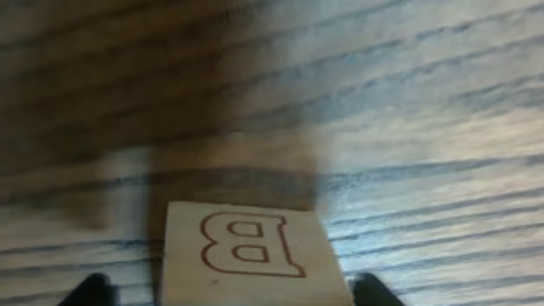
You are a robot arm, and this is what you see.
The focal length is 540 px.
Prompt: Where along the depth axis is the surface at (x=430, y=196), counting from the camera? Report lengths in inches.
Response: 4.5

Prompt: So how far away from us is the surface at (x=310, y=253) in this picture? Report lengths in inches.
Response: 3.9

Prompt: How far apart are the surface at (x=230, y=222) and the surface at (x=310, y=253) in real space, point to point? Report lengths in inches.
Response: 0.6

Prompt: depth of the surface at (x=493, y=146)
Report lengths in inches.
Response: 4.4

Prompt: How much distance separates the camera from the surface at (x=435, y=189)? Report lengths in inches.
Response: 4.5

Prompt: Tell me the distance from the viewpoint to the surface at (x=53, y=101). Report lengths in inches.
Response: 3.8

